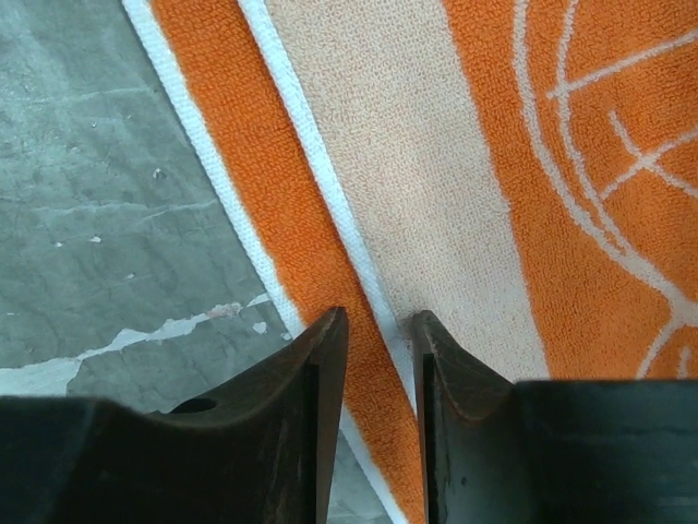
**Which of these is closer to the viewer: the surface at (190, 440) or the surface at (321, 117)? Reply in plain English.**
Between the surface at (190, 440) and the surface at (321, 117), the lens is nearest to the surface at (190, 440).

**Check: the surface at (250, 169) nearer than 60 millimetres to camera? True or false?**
false

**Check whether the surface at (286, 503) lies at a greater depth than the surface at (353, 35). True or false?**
false

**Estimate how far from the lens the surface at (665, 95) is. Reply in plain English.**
In this image, the depth of the surface at (665, 95) is roughly 137 millimetres.

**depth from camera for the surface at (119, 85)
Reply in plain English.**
The surface at (119, 85) has a depth from the camera of 129 millimetres.

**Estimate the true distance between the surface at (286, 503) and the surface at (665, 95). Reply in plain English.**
The real-world distance between the surface at (286, 503) and the surface at (665, 95) is approximately 154 millimetres.

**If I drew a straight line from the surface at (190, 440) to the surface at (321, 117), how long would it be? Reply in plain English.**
The straight-line distance between the surface at (190, 440) and the surface at (321, 117) is 101 millimetres.

